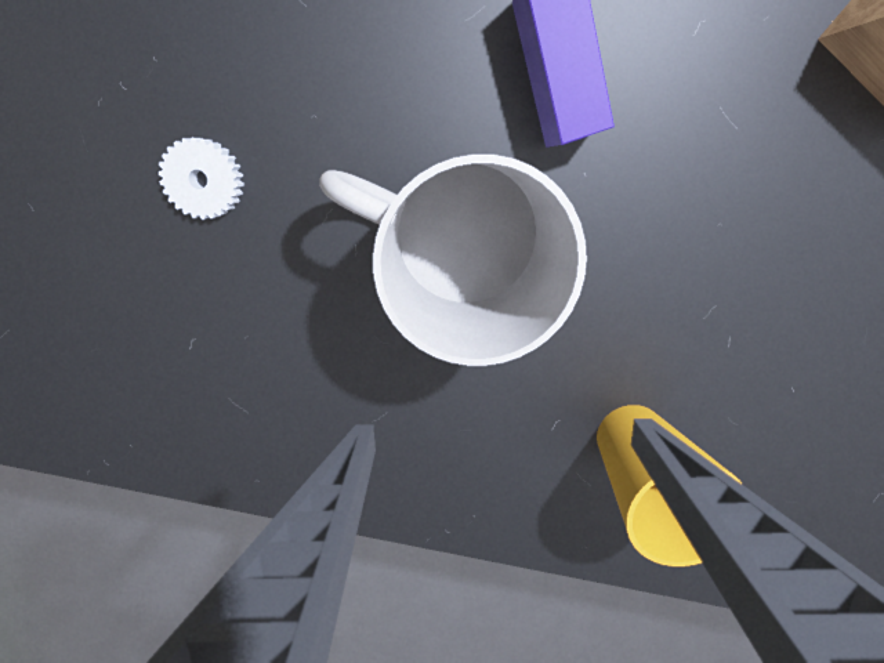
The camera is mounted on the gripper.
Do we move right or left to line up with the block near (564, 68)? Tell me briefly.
Right, judging by the image.

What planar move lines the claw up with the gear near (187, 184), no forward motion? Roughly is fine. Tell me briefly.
Slide 16 centimetres to the left and 5 centimetres up.

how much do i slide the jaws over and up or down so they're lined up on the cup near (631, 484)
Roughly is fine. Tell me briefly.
The move is 9 centimetres to the right and 11 centimetres down.

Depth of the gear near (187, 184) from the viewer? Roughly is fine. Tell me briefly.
About 29 centimetres.

